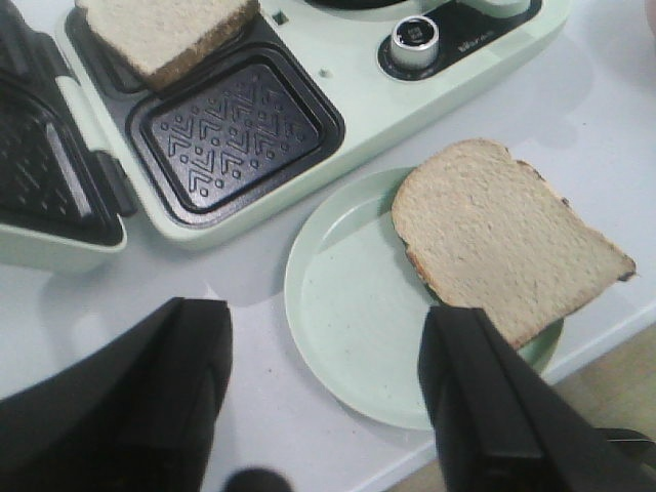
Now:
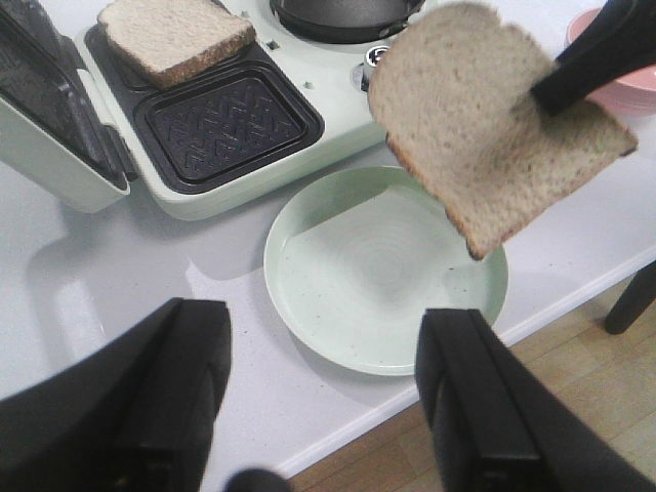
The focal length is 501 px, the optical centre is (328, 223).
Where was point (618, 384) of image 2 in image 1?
out of view
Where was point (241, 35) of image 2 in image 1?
[241, 11]
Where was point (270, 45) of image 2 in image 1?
[276, 18]
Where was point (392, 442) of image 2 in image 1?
hidden
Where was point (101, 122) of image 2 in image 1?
[90, 149]
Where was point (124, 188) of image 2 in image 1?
[119, 240]
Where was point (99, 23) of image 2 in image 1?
[78, 7]
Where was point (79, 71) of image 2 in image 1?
[60, 80]
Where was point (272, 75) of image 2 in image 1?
[281, 60]
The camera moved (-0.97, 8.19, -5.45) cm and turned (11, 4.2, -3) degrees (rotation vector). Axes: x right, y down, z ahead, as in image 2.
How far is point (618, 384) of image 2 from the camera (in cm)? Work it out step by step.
In image 1: out of view, so can't triangulate
Depth ≈ 120.0 cm
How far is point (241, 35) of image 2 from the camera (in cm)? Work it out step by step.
In image 1: (241, 11)
Lens distortion: small
Corrected for the turn = (241, 11) rotated by (-11, -4.2, 3) degrees = (217, 110)
Disparity in y = 110 - 35 = 75 px
Pixels from centre = 110 - 223 = -113 px
Depth = (focal length · move down - pixels from centre · move ahead) / disparity = (501 · 8.19 - (-113) · (-5.45)) / 75 = (4103.19 - 615.85) / 75 = 3487.34 / 75 = 46.5 cm
